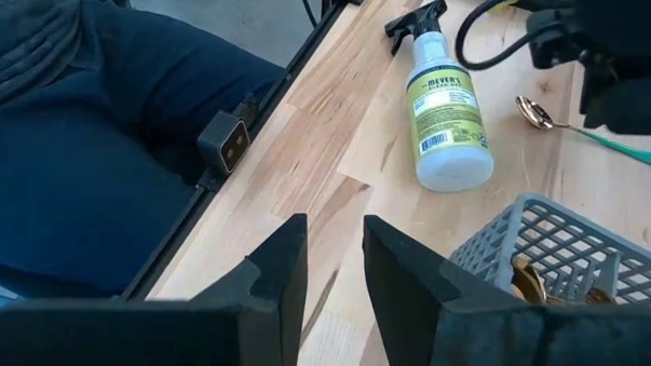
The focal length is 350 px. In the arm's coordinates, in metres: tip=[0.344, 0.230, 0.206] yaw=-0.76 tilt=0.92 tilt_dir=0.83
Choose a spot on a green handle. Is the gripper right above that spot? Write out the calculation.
Green handle: pixel (633, 151)
Spot straight below the gripper: (323, 329)
Error right in the picture ≈ 0.347 m
Error up in the picture ≈ 0.179 m
Picture right, in the arm's axes = (cos(yaw), sin(yaw)) = (cos(-0.76), sin(-0.76)) = (0.725, -0.689)
Picture up, in the arm's axes = (-sin(yaw), cos(yaw)) = (0.689, 0.725)
Move = error right × picture right + error up × picture up = 0.347 × (0.725, -0.689) + 0.179 × (0.689, 0.725) = (0.375, -0.109) m
Goal = tip + move = (0.344, 0.230) + (0.375, -0.109) = (0.719, 0.121) m
Distance to move = √(0.375² + (-0.109)²) = 0.391 m
Lined up (within 0.02 m)? 0.391 ≥ 0.02, so no
